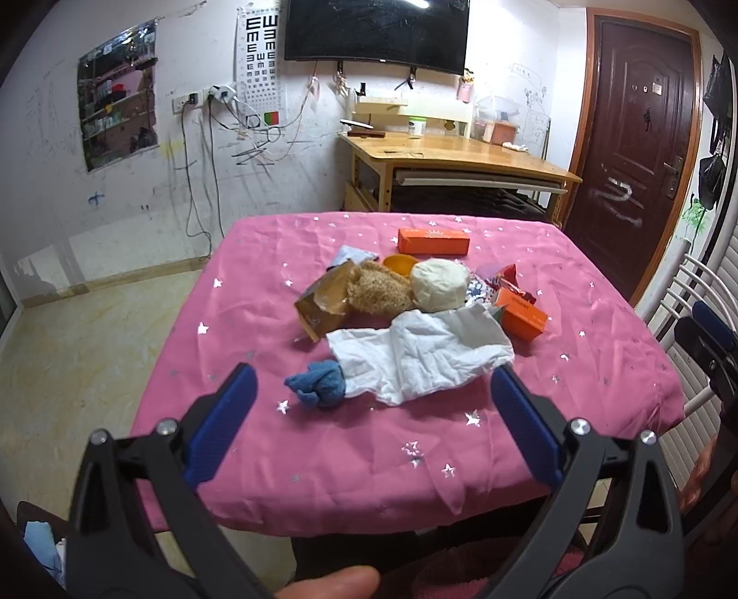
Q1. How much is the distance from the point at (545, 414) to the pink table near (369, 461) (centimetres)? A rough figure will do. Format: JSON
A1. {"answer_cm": 12}

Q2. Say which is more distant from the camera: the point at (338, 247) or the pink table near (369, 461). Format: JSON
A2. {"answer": "point at (338, 247)"}

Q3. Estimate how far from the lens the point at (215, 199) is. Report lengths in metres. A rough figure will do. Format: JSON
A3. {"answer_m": 1.34}

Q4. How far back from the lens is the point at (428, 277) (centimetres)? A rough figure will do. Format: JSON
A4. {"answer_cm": 24}

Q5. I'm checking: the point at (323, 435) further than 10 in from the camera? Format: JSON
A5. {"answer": false}

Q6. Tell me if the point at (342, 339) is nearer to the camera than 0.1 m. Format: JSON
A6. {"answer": false}

